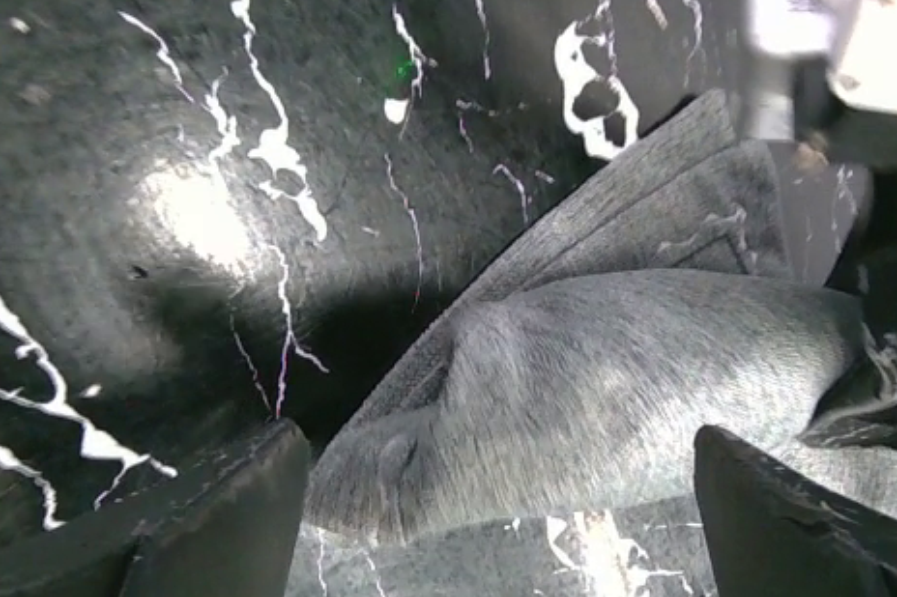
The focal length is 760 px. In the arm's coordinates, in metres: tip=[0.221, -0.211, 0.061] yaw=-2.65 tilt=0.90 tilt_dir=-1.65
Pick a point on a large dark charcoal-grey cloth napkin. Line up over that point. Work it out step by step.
Large dark charcoal-grey cloth napkin: pixel (642, 319)
Going straight down, the gripper lands at: (436, 414)
Offset right in the picture ~ 0.052 m
Offset up in the picture ~ 0.020 m
Picture right, in the arm's axes = (cos(yaw), sin(yaw)) = (cos(-2.65), sin(-2.65)) = (-0.882, -0.472)
Picture up, in the arm's axes = (-sin(yaw), cos(yaw)) = (0.472, -0.882)
Move = offset right * picture right + offset up * picture up = 0.052 * (-0.882, -0.472) + 0.020 * (0.472, -0.882) = (-0.036, -0.042) m
Target = tip + move = (0.221, -0.211) + (-0.036, -0.042) = (0.185, -0.253) m
Distance to move = sqrt((-0.036)**2 + (-0.042)**2) = 0.055 m
Lined up already (within 0.02 m)? 0.055 >= 0.02, so no
